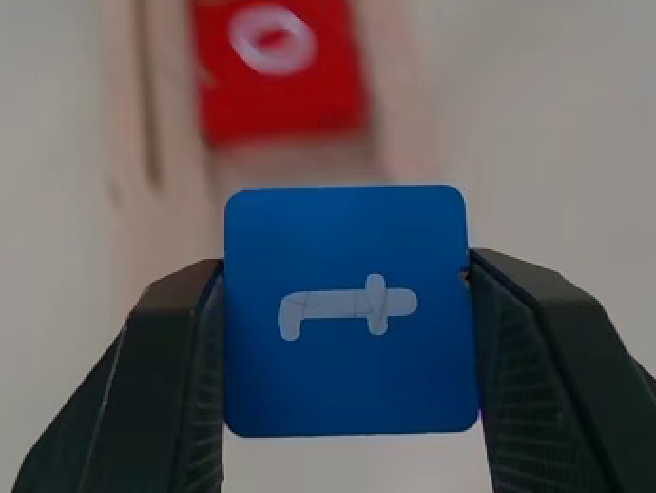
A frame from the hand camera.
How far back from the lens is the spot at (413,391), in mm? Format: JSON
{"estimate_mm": 94}
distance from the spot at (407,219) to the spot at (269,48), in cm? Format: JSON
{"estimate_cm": 5.4}
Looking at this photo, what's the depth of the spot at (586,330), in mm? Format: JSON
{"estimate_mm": 73}
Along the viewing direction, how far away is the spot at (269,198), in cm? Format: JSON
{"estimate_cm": 10.0}
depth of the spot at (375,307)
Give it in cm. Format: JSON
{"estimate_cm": 9.5}
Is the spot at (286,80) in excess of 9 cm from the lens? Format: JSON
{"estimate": true}
